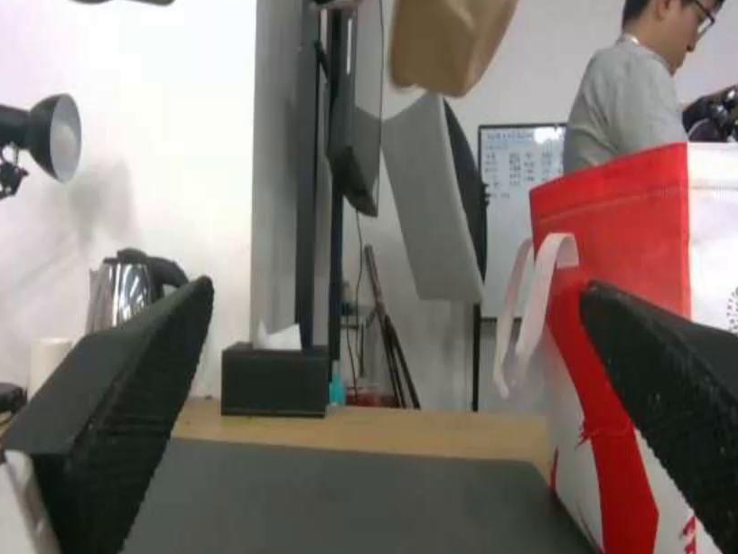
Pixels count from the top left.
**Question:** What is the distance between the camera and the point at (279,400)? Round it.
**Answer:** 0.84 metres

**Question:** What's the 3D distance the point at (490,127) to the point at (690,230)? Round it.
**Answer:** 2.65 metres

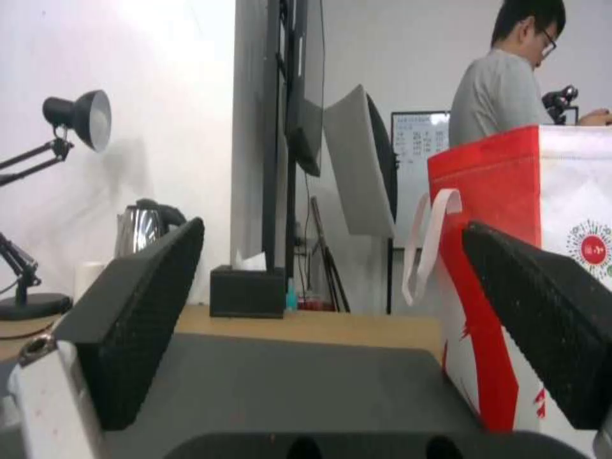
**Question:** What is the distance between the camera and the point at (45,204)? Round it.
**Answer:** 1.02 metres

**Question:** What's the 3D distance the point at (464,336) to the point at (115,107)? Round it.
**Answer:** 1.09 metres

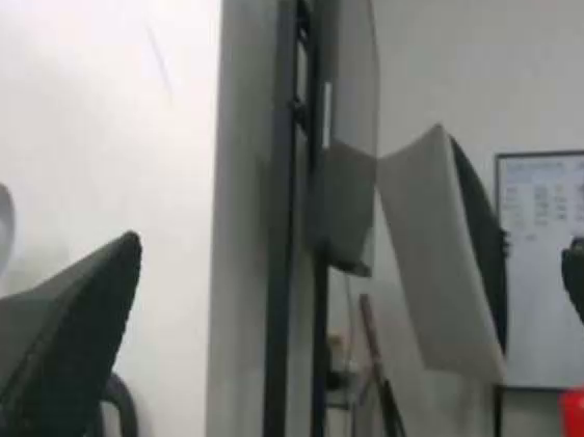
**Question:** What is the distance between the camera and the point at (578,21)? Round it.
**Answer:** 3.01 metres

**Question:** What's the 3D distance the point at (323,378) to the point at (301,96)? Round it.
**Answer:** 0.67 metres

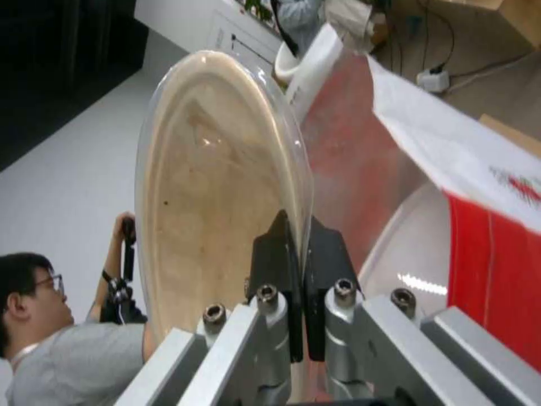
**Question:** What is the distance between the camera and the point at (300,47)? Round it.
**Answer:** 2.43 metres

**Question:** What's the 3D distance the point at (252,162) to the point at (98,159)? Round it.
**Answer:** 4.17 metres

